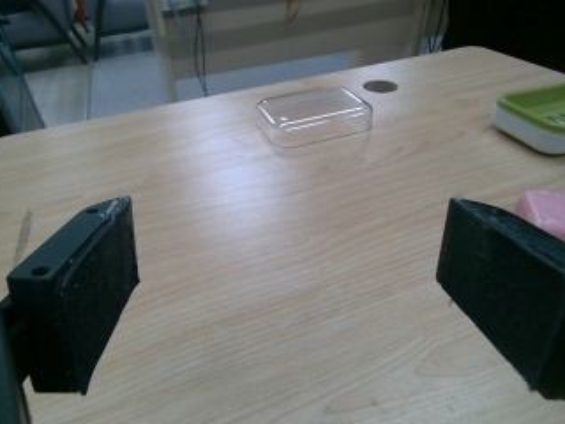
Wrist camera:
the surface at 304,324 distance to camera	24.9 cm
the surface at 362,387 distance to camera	21.7 cm
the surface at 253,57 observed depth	144.3 cm
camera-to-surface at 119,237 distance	9.0 cm
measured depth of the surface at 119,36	327.9 cm
